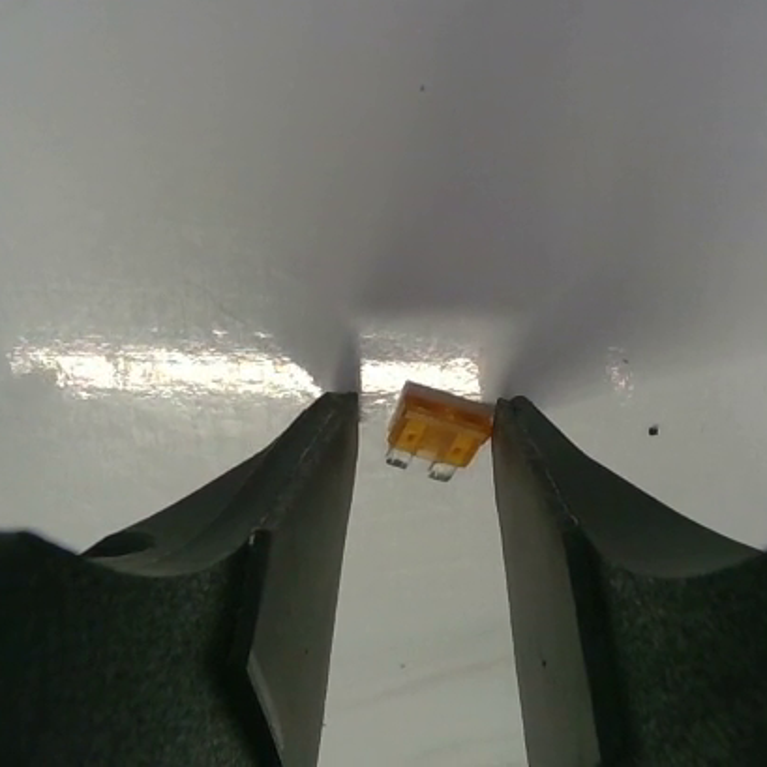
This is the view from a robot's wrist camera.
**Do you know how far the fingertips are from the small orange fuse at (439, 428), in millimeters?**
7

